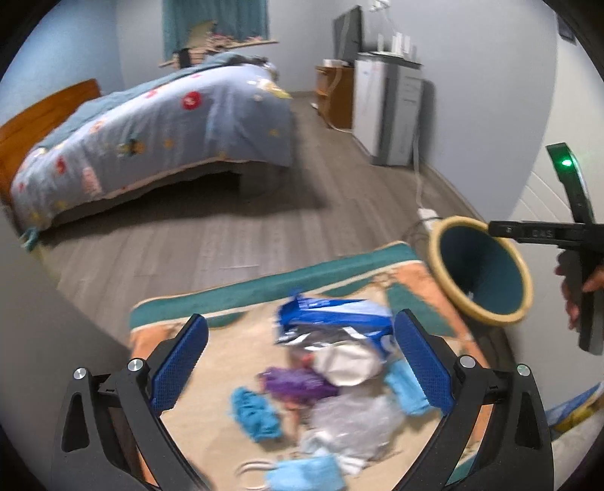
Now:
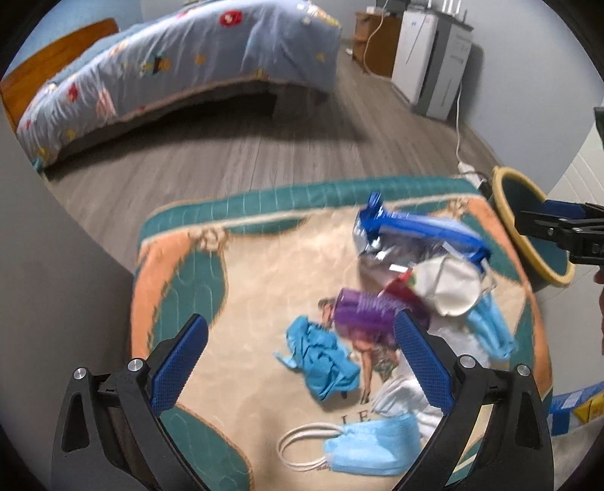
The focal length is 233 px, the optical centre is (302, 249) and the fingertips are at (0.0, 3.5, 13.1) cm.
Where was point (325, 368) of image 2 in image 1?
[252, 422]
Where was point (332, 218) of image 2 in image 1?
[267, 310]
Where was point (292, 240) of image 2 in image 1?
[236, 330]
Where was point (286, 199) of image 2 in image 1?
[231, 297]
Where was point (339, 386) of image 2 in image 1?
[265, 434]
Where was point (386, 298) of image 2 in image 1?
[303, 373]
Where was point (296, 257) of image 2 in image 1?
[239, 343]
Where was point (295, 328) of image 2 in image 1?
[235, 395]
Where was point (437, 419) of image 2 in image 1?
[358, 460]
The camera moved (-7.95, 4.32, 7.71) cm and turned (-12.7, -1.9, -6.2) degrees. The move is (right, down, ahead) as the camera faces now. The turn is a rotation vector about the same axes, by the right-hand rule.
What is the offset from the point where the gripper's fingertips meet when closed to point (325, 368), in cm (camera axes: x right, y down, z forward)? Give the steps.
In image 1: (252, 422)
Lens distortion: too large to triangulate
Estimated depth ~ 15.3 cm
Right of the camera ~ 1.7 cm
Down from the camera ~ 8.6 cm
From the fingertips = (right, down, depth) - fingertips = (1.7, 8.6, 15.3) - (0.0, 3.5, 13.1) = (1.7, 5.1, 2.2) cm
Would closing now pinch that exact spot? no
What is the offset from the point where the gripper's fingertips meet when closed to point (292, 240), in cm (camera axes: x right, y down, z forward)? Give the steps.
In image 1: (236, 330)
Lens distortion: too large to triangulate
Estimated depth ~ 24.7 cm
Right of the camera = (x - centre x) * depth / focal length = (292 - 302) * 24.7 / 233 = -1.1 cm
Down from the camera = (y - centre y) * depth / focal length = (240 - 249) * 24.7 / 233 = -1.0 cm
From the fingertips = (right, down, depth) - fingertips = (-1.1, -1.0, 24.7) - (0.0, 3.5, 13.1) = (-1.1, -4.5, 11.6) cm
Would closing now pinch that exact spot? no
